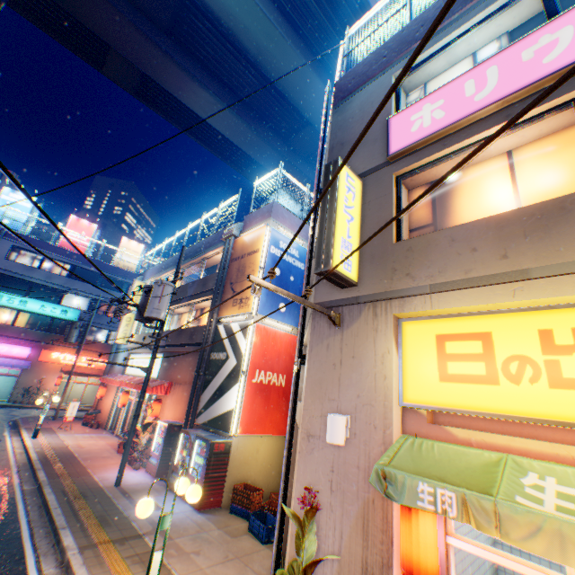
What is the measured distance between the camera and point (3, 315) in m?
27.7

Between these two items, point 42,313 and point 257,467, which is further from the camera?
point 42,313

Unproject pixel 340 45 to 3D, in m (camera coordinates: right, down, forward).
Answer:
(1.74, -7.88, 9.35)

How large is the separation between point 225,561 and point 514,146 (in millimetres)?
10668

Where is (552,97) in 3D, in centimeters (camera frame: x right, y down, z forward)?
(391, -280, 424)

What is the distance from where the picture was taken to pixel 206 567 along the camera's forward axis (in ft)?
21.5

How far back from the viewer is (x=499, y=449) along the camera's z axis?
11.8 ft

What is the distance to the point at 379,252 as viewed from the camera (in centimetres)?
550

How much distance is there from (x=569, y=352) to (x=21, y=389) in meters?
38.6

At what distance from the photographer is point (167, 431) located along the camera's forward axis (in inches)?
488

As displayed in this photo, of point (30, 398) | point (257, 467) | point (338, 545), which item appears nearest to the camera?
point (338, 545)

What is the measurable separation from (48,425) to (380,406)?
2384 centimetres

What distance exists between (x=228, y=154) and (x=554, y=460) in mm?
31990

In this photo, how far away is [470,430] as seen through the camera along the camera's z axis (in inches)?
151

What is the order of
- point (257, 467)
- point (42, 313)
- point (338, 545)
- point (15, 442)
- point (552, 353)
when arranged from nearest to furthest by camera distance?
point (552, 353) < point (338, 545) < point (257, 467) < point (15, 442) < point (42, 313)

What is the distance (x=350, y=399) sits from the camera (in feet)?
16.1

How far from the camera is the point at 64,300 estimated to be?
3120cm

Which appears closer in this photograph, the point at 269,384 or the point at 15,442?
the point at 269,384

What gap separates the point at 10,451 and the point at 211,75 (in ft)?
85.9

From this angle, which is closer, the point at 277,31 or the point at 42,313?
the point at 277,31

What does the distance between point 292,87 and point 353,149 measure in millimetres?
22497

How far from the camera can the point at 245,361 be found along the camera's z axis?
1145 cm

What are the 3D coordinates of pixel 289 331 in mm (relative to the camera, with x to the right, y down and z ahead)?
(106, 2098, 13562)
